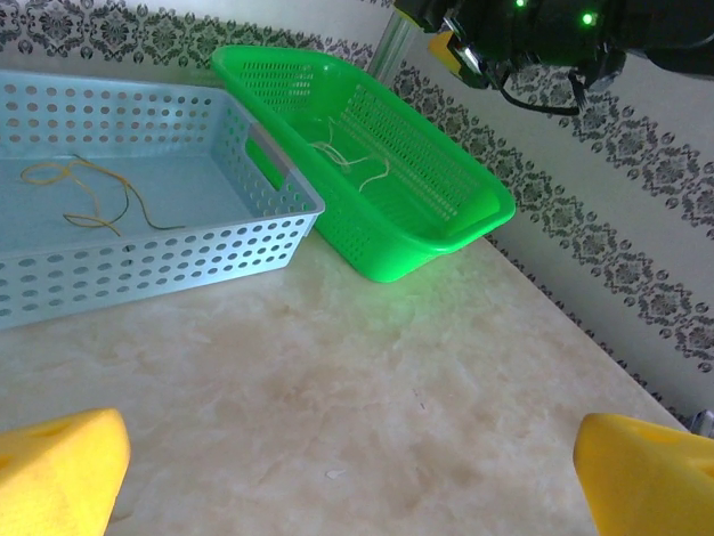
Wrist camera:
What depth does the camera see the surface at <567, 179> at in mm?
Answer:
664 millimetres
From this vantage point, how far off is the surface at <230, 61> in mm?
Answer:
537 millimetres
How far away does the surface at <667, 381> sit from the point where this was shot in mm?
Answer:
628 millimetres
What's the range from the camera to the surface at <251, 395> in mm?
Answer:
346 millimetres
